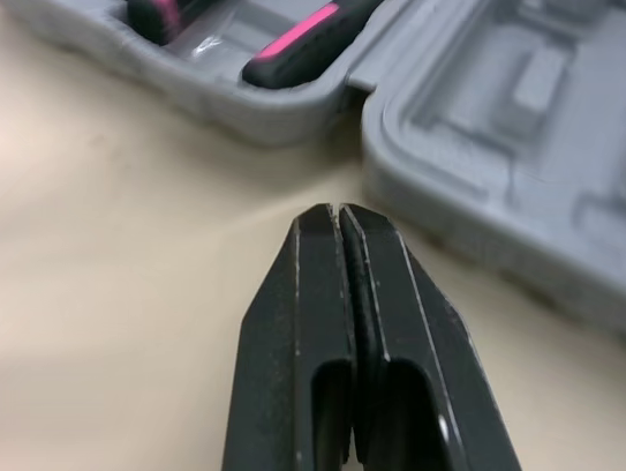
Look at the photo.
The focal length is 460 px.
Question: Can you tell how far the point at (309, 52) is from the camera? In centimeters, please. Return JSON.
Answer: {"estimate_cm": 11.5}

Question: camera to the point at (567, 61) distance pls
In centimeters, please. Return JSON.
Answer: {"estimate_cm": 12.0}

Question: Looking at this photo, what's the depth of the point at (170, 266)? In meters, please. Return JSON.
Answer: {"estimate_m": 0.102}

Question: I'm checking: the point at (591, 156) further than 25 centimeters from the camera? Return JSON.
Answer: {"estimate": false}

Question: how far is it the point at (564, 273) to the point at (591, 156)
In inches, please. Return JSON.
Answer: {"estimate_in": 1.4}

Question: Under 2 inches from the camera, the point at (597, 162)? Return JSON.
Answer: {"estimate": false}

